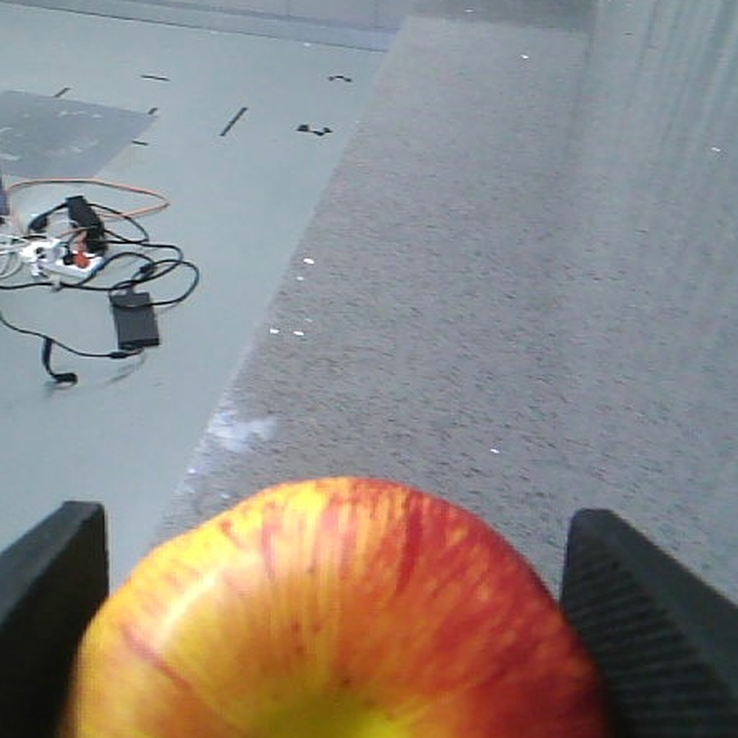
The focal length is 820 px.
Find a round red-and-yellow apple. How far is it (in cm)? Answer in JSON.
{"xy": [349, 631], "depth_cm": 9.0}
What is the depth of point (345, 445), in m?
0.616
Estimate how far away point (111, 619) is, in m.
0.102
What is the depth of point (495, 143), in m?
1.056
